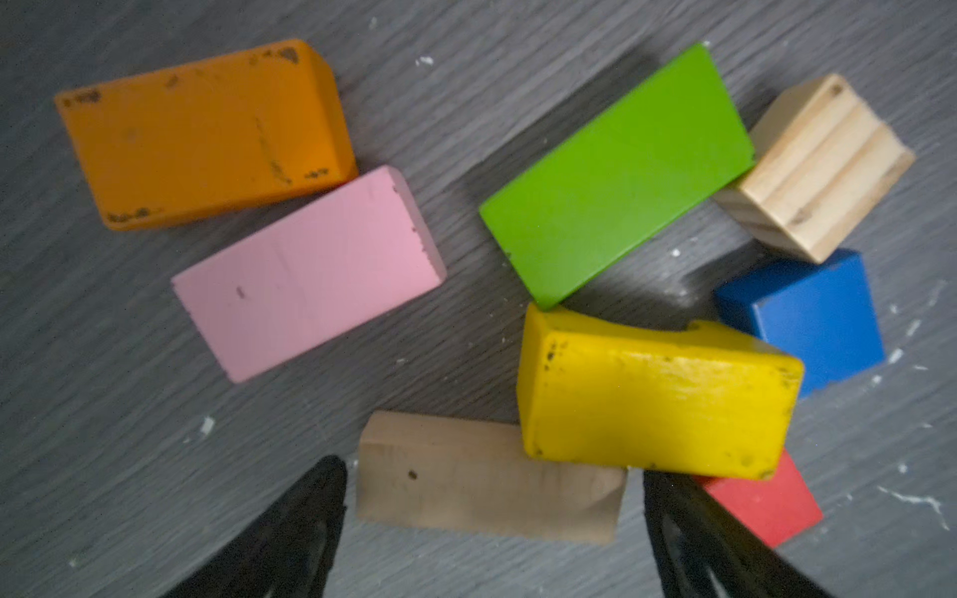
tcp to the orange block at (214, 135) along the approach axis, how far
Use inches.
0.9
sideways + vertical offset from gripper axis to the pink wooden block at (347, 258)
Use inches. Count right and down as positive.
(-1.3, -2.2)
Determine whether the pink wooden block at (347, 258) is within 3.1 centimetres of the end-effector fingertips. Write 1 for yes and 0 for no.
0
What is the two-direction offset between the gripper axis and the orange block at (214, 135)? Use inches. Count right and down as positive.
(-2.4, -3.2)
